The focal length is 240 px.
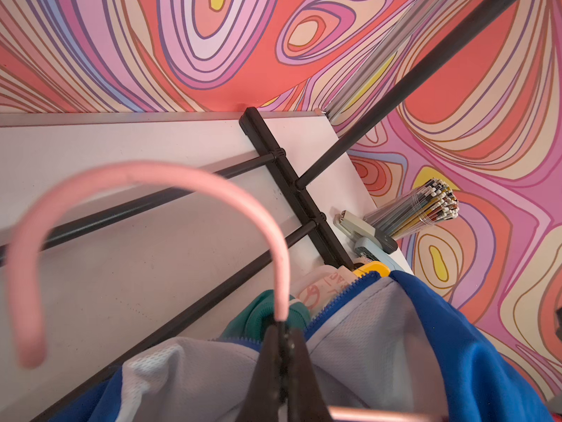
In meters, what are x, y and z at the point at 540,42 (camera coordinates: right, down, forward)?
(0.463, -0.281, 0.420)

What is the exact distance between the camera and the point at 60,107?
358 millimetres

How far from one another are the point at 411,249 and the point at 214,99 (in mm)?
635

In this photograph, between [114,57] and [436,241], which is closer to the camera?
[114,57]

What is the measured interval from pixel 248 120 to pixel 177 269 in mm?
319

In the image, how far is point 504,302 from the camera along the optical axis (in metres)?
0.55

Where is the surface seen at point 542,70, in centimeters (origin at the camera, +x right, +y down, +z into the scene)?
(47.3, -23.7, 42.6)

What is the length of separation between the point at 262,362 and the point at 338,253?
42.0 cm

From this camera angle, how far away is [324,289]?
1.011 ft

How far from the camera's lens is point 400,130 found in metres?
0.63

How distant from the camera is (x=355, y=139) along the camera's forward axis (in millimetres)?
370

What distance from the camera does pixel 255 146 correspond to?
516 mm

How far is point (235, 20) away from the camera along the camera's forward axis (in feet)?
1.25

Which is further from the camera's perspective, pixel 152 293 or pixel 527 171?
pixel 527 171

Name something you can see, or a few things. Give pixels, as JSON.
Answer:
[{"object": "pink hanger", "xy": [144, 175]}]

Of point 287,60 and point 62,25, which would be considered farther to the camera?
point 287,60

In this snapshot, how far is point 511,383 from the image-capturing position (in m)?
0.13

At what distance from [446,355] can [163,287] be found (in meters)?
0.32
